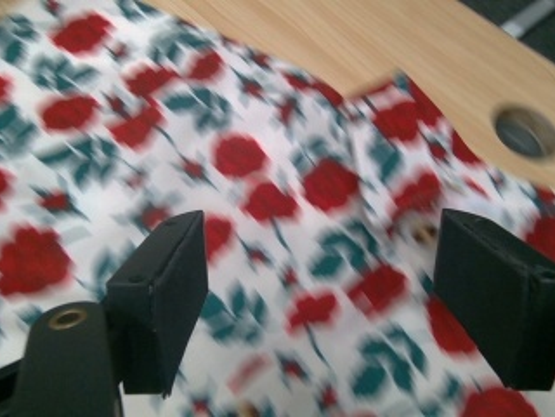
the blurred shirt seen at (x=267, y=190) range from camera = 8 in.
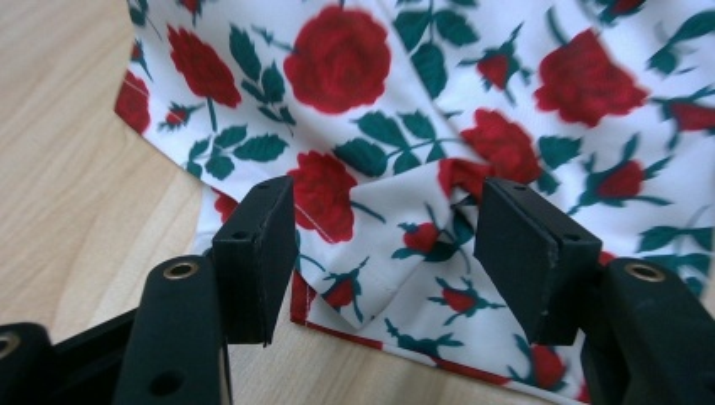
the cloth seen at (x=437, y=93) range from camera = 6 in.
